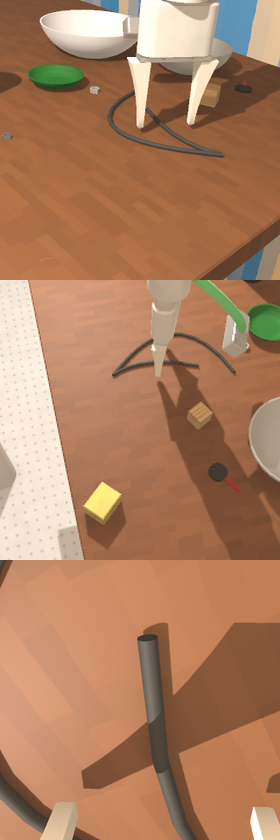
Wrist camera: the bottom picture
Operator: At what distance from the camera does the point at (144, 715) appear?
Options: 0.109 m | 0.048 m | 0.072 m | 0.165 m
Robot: 0.109 m
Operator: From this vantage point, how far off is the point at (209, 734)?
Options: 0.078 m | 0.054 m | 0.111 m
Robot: 0.111 m
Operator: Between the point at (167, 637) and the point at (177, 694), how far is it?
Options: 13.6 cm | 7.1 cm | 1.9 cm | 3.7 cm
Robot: 1.9 cm
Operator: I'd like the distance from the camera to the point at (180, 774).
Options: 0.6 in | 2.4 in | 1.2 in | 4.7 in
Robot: 4.7 in
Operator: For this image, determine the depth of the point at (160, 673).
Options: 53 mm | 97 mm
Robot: 97 mm
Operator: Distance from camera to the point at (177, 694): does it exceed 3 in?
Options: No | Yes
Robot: Yes
